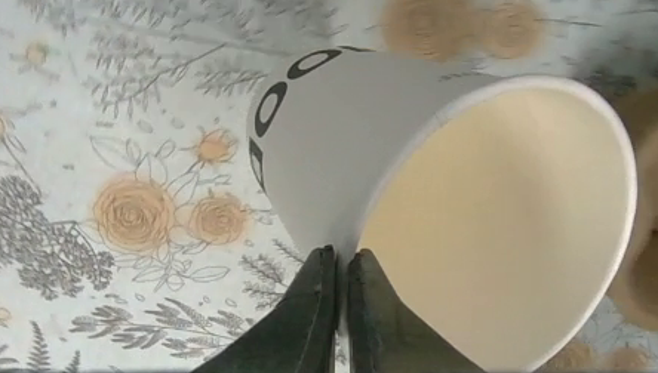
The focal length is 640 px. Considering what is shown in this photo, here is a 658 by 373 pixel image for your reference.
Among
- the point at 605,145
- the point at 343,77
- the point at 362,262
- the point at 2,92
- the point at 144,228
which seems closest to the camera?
the point at 362,262

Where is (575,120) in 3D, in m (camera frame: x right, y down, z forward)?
(0.063, -0.017, 0.161)

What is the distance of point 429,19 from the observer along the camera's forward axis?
30.2 cm

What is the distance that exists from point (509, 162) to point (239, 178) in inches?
6.46

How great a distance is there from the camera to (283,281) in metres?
0.345

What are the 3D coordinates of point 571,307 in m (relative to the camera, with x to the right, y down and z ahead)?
(0.068, 0.034, 0.177)

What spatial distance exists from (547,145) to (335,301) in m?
0.091

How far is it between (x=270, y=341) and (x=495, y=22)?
252 mm

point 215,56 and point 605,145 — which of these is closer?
point 605,145

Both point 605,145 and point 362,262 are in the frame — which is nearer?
point 362,262

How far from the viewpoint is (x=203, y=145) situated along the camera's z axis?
315mm

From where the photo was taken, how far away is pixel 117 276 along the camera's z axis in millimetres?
336

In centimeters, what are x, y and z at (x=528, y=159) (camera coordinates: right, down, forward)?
(5.9, -0.8, 18.7)

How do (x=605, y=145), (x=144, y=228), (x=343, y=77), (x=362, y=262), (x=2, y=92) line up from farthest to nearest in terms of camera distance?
(x=144, y=228), (x=2, y=92), (x=343, y=77), (x=605, y=145), (x=362, y=262)

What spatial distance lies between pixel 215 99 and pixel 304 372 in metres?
0.242

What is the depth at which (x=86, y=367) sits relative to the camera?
0.354 meters

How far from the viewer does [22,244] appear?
32.6cm

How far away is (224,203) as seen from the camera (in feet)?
1.073

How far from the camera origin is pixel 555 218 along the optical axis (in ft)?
0.607

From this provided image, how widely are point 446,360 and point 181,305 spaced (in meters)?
0.281

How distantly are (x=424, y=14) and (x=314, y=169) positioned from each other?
166 mm

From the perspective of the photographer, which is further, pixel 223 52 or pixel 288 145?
pixel 223 52

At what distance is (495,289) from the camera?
19.0 centimetres
